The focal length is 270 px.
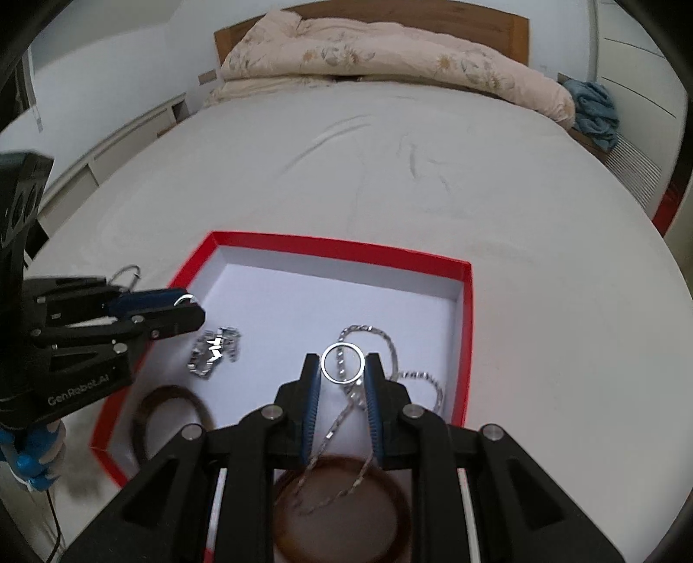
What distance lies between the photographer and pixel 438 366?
0.471 ft

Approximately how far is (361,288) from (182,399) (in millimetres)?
146

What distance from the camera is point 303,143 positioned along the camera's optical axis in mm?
390

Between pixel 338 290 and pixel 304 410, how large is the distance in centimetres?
11.0

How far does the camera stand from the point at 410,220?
0.233 meters

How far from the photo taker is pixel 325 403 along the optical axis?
0.457 feet

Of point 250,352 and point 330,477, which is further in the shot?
point 250,352

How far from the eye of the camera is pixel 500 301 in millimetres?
171

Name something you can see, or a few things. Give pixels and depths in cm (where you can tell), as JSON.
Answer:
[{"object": "red box", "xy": [341, 250], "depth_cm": 16.8}, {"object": "plain silver band", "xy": [341, 363]}]

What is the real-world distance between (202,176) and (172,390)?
1.173 ft

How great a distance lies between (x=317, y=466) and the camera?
114mm

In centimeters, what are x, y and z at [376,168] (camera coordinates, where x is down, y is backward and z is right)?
(-15.3, -30.5, 3.9)

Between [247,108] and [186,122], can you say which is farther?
[186,122]

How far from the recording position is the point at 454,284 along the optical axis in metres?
0.157

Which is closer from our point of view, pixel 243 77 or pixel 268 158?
pixel 268 158

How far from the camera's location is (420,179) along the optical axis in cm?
28.2

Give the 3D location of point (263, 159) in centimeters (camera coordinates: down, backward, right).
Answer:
(-20.5, -36.2, -12.4)

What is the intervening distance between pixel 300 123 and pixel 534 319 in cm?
54.5
